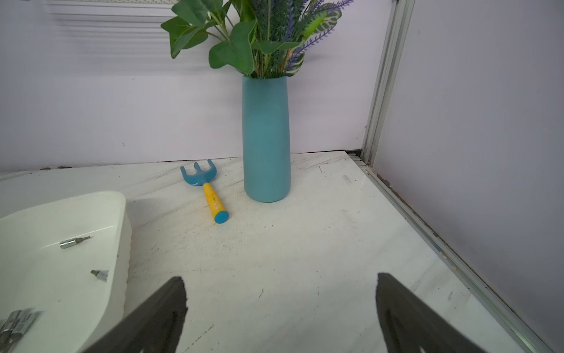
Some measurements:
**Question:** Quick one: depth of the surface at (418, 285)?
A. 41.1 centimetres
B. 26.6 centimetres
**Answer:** B

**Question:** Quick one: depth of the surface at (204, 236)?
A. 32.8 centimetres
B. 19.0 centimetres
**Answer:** A

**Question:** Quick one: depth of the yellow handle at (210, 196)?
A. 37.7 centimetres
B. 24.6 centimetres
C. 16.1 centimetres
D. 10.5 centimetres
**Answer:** A

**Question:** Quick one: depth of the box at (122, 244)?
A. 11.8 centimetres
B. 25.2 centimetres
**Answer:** B

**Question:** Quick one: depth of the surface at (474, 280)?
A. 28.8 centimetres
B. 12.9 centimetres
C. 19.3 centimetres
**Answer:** A

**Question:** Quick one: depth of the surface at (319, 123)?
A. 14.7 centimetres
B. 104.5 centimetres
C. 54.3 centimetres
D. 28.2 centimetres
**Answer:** C

